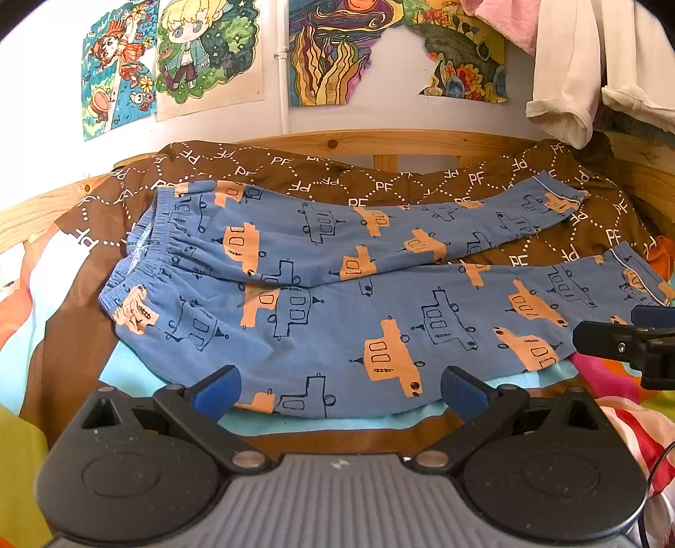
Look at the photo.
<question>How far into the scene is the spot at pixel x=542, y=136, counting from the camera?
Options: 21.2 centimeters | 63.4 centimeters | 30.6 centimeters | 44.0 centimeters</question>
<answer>63.4 centimeters</answer>
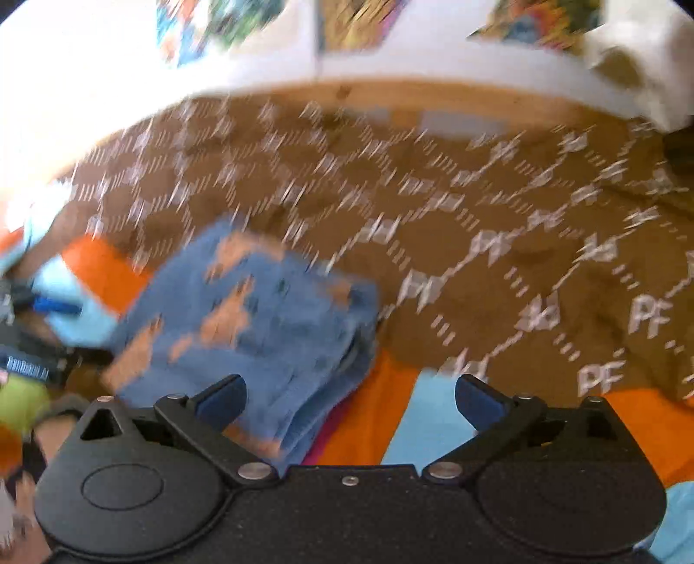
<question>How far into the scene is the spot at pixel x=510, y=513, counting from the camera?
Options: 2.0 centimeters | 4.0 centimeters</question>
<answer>4.0 centimeters</answer>
